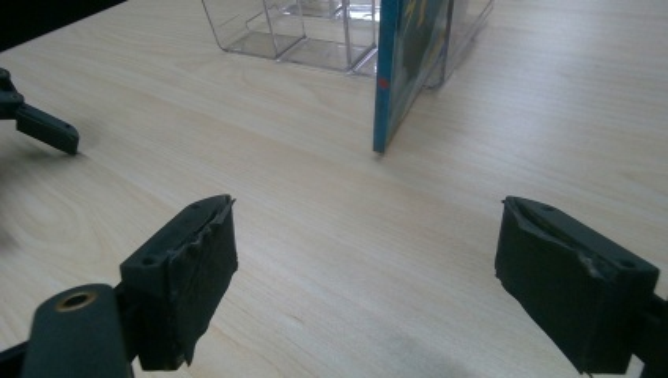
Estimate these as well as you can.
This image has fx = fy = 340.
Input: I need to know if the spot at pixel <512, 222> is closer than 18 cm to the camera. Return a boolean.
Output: true
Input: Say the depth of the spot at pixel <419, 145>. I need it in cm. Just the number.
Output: 22.5
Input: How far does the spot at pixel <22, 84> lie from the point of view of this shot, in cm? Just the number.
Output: 36.8
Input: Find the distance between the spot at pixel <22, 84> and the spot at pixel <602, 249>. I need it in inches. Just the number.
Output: 20.0
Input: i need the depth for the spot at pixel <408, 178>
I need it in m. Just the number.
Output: 0.207
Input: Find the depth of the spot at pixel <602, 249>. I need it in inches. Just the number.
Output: 2.6
